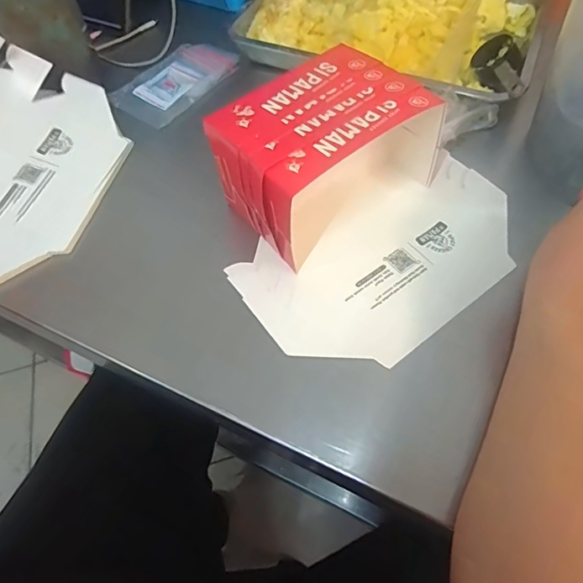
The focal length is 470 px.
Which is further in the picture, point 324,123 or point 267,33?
point 267,33

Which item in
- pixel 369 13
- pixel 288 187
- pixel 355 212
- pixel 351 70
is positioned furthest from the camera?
pixel 369 13

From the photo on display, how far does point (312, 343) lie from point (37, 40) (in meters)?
0.460

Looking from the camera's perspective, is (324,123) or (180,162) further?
(180,162)

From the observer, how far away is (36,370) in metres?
1.286

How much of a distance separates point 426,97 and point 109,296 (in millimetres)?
449

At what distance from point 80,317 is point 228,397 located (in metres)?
0.221

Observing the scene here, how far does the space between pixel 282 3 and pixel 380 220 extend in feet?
1.168

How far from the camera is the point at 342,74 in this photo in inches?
17.02

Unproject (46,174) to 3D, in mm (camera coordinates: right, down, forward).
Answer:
(-269, -130, 521)

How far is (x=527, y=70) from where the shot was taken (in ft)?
1.702

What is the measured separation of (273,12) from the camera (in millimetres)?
606

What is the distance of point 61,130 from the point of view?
0.538 meters

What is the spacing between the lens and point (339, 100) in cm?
41.2

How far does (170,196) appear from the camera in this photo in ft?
1.964

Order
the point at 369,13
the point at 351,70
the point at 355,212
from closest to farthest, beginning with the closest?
the point at 351,70
the point at 355,212
the point at 369,13

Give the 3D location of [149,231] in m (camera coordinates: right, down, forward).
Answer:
(-0.180, -0.078, 0.604)

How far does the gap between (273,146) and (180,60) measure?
337mm

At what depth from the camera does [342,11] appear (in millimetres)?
597

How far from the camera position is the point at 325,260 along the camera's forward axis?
0.460 meters

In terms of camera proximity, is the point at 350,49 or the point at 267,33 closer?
the point at 350,49

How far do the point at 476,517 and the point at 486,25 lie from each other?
60.1 cm

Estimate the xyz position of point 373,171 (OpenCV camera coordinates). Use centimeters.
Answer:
(9.2, -13.4, 51.3)
